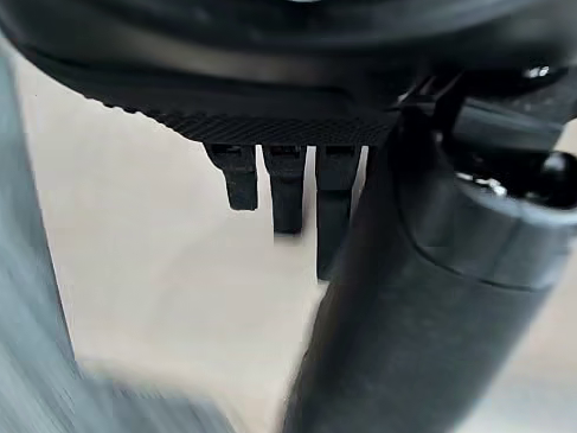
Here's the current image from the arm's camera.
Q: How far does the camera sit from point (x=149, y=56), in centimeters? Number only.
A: 5.2
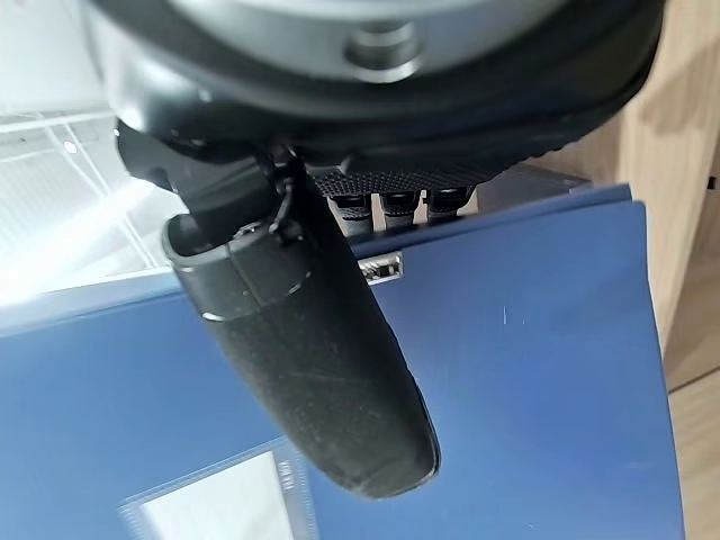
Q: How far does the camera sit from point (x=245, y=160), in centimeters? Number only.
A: 5.8
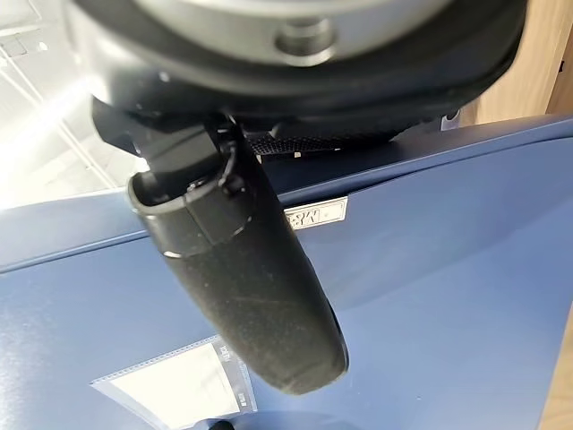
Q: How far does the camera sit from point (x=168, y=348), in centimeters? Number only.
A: 12.4
